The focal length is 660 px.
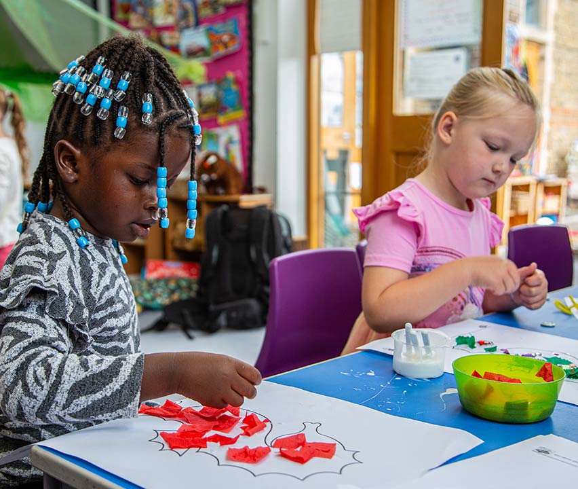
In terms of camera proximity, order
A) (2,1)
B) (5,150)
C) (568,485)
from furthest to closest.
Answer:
1. (2,1)
2. (5,150)
3. (568,485)

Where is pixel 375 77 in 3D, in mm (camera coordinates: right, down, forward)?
(438, -846, 3357)

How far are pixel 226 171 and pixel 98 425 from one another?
311cm

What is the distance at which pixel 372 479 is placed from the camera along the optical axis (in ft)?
2.04

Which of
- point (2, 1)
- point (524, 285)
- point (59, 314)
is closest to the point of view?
point (59, 314)

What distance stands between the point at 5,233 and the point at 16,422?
174 centimetres

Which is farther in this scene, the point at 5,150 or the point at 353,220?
the point at 353,220

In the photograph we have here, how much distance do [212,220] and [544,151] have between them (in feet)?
5.66

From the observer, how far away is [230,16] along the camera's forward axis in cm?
394

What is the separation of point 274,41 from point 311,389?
3.19 m

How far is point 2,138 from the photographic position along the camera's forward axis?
2393 mm

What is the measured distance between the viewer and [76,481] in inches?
25.1

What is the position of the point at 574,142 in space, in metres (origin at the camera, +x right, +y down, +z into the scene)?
(1.46, -0.52, 3.38)

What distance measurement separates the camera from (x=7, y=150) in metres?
2.40

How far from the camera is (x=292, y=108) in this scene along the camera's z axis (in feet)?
12.6

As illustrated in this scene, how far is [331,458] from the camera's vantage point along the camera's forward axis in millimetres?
664

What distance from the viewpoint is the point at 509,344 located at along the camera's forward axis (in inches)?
42.9

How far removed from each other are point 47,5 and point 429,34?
178cm

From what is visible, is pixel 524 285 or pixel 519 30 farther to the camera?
pixel 519 30

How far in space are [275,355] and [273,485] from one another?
80 centimetres

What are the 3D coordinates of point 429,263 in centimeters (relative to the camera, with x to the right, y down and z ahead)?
(28, 4, 132)

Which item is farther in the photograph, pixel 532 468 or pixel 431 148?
pixel 431 148

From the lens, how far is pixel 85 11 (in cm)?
319
